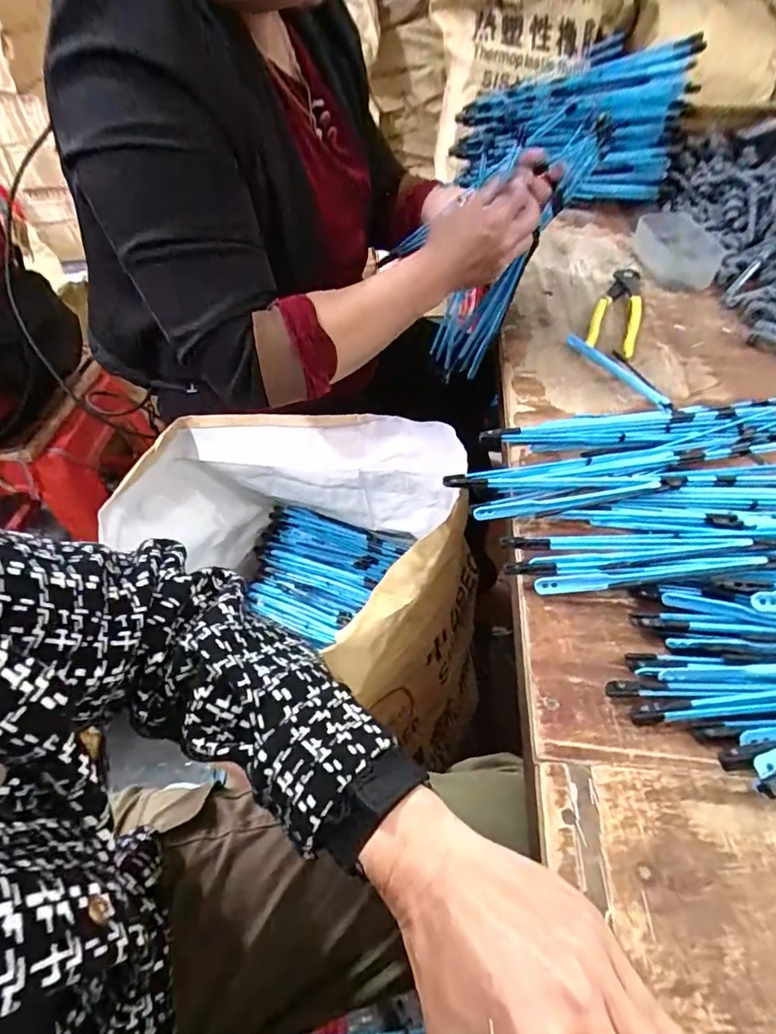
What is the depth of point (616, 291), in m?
0.583
